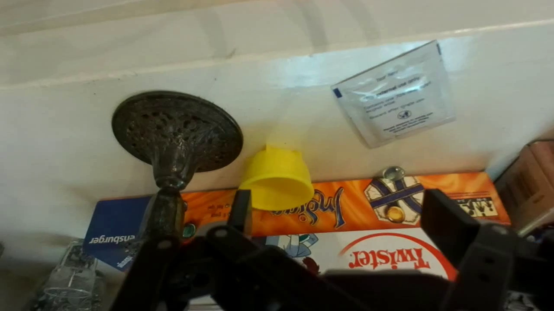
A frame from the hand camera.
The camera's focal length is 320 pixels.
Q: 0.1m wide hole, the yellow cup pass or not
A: yes
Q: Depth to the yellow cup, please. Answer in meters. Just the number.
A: 0.257
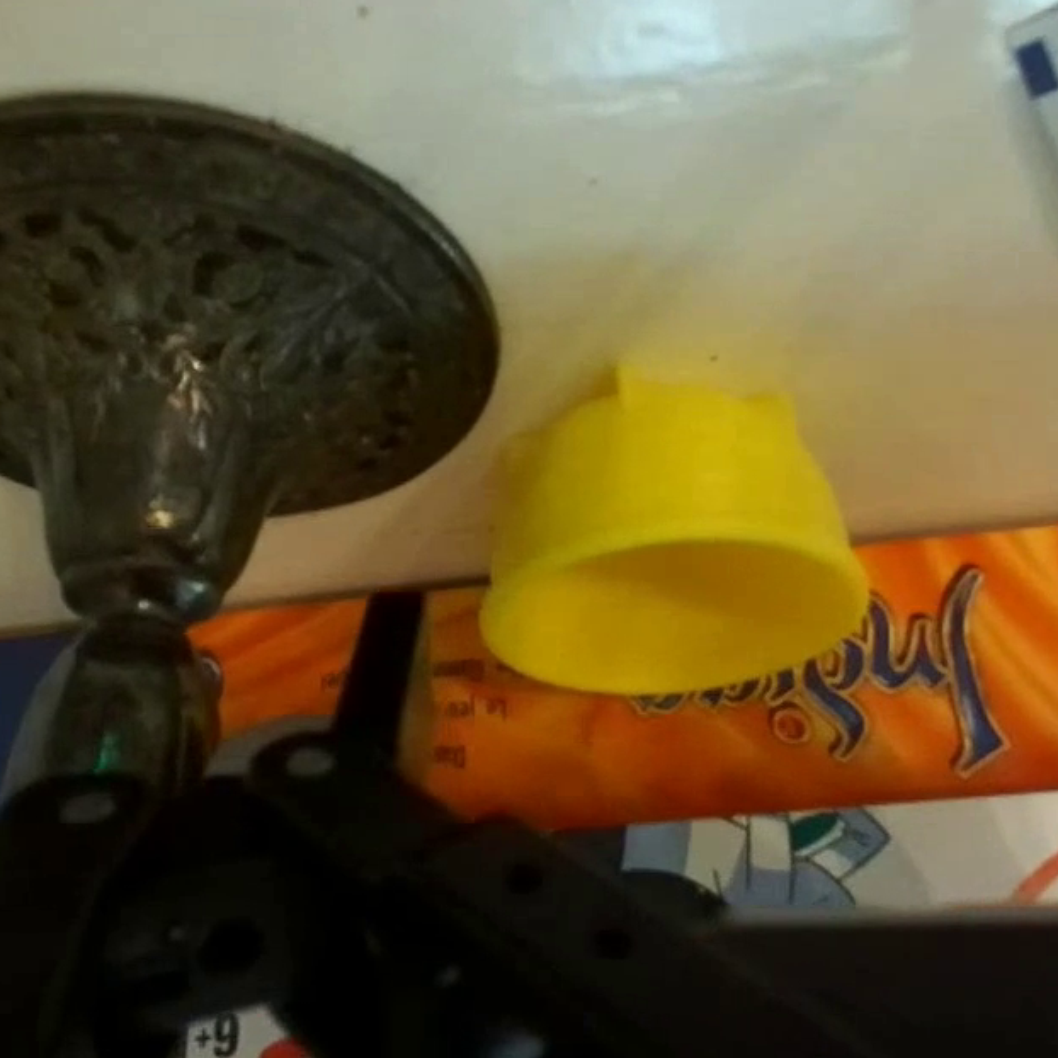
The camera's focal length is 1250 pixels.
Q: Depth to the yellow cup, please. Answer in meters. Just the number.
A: 0.200
